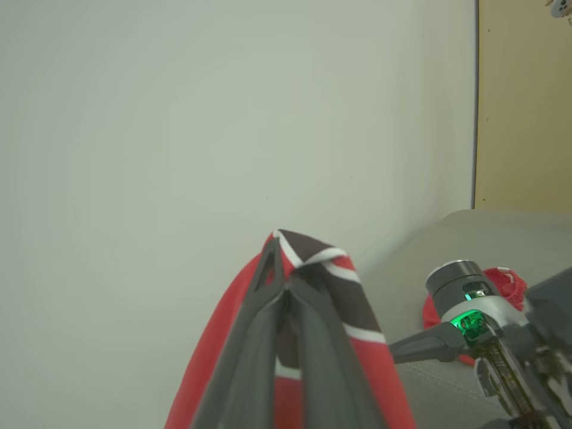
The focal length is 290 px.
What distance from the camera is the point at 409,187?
1098 mm

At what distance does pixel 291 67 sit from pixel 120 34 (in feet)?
1.137

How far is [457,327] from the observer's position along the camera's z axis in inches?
7.77

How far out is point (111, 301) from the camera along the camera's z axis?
451 mm

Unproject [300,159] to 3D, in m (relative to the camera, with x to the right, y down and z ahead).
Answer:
(0.036, -0.134, 0.705)

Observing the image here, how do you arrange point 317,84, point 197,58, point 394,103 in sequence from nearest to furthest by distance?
point 197,58
point 317,84
point 394,103

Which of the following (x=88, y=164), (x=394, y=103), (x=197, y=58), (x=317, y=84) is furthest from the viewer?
(x=394, y=103)

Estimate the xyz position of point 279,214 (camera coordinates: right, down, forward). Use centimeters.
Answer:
(-1.4, 0.0, 67.8)

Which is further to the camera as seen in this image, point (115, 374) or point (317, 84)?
point (317, 84)

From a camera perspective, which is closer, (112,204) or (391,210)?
(112,204)

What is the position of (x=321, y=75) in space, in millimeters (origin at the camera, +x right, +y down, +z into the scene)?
(89, -346, 710)

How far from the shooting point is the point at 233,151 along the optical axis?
0.576m

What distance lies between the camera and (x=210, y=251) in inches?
22.19

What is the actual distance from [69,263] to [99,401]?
0.226 m

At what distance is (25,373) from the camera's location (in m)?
0.381

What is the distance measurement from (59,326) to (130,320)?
0.096m

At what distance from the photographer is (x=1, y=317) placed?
0.360 metres

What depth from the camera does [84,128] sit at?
39.9cm

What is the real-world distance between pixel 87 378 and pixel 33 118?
14.86 inches

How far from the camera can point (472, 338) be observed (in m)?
0.193

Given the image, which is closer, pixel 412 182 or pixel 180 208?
pixel 180 208

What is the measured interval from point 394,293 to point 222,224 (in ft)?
1.353

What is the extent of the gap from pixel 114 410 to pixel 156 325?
0.141m
